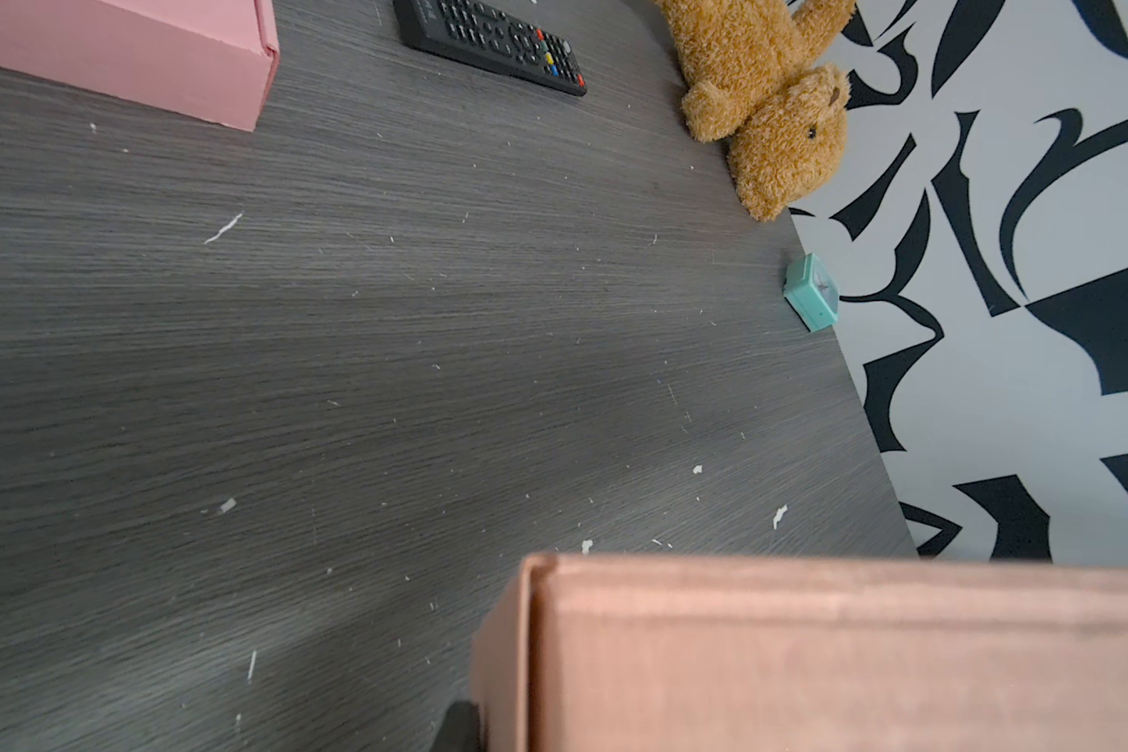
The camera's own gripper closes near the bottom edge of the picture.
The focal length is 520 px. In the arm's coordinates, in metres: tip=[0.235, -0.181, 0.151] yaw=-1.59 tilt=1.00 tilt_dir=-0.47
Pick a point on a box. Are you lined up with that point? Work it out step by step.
Box: pixel (174, 49)
Spot straight below the gripper: (498, 738)
Error right in the picture ≈ -0.088 m
Error up in the picture ≈ 0.225 m
Picture right, in the arm's axes = (cos(yaw), sin(yaw)) = (cos(-1.59), sin(-1.59)) = (-0.019, -1.000)
Picture up, in the arm's axes = (-sin(yaw), cos(yaw)) = (1.000, -0.019)
Move = error right × picture right + error up × picture up = -0.088 × (-0.019, -1.000) + 0.225 × (1.000, -0.019) = (0.227, 0.084) m
Goal = tip + move = (0.235, -0.181) + (0.227, 0.084) = (0.462, -0.097) m
Distance to move = √(0.227² + 0.084²) = 0.242 m
Lined up (within 0.02 m)? 0.242 ≥ 0.02, so no
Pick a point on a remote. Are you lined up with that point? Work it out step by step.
Remote: pixel (449, 26)
Spot straight below the gripper: (498, 738)
Error right in the picture ≈ 0.034 m (as if seen from straight overhead; perspective puts the point's pixel left of the landing spot)
Error up in the picture ≈ 0.357 m
Picture right, in the arm's axes = (cos(yaw), sin(yaw)) = (cos(-1.59), sin(-1.59)) = (-0.019, -1.000)
Picture up, in the arm's axes = (-sin(yaw), cos(yaw)) = (1.000, -0.019)
Move = error right × picture right + error up × picture up = 0.034 × (-0.019, -1.000) + 0.357 × (1.000, -0.019) = (0.356, -0.041) m
Goal = tip + move = (0.235, -0.181) + (0.356, -0.041) = (0.591, -0.222) m
Distance to move = √(0.356² + (-0.041)²) = 0.358 m
Lined up (within 0.02 m)? 0.358 ≥ 0.02, so no
